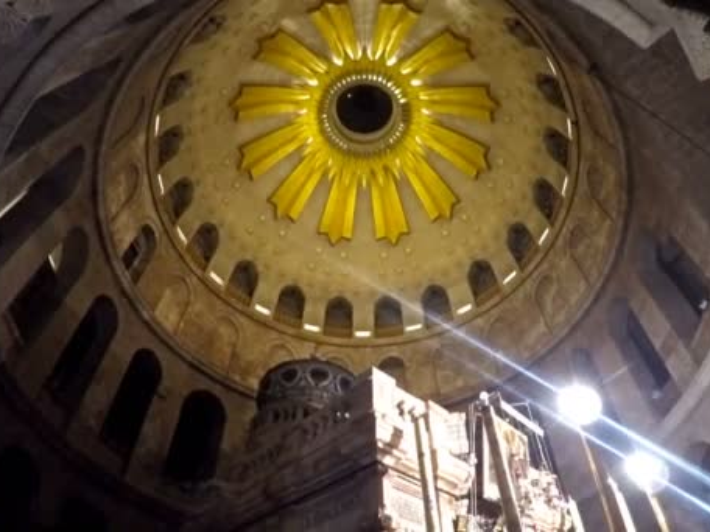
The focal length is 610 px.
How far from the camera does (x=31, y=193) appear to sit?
12.2 meters

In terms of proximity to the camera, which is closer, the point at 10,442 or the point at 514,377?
the point at 10,442

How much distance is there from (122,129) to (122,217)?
214cm

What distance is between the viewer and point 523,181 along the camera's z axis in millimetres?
18148

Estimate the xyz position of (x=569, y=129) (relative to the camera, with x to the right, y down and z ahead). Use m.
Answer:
(5.51, -3.50, 15.60)

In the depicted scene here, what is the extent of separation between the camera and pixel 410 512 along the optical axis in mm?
7242

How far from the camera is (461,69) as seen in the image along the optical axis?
60.1 ft

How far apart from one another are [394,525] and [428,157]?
15334 mm

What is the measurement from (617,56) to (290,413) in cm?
932

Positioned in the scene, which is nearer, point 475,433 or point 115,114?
point 475,433

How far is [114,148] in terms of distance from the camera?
13864 mm

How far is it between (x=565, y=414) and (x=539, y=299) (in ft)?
37.1

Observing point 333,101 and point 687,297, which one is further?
point 333,101

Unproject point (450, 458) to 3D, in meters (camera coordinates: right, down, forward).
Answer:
(1.17, 2.34, 7.44)

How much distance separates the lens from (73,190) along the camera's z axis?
41.6 feet

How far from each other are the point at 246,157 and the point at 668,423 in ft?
45.8

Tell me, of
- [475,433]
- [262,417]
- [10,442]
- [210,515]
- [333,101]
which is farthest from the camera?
[333,101]

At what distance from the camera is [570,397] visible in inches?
237

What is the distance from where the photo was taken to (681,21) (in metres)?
5.92

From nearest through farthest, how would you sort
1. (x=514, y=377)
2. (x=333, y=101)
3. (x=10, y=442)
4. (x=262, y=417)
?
(x=10, y=442) → (x=262, y=417) → (x=514, y=377) → (x=333, y=101)

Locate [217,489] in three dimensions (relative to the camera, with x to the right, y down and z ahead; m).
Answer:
(-3.01, 4.89, 13.59)

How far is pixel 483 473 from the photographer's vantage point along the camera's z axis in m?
7.22

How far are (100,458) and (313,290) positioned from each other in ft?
29.4
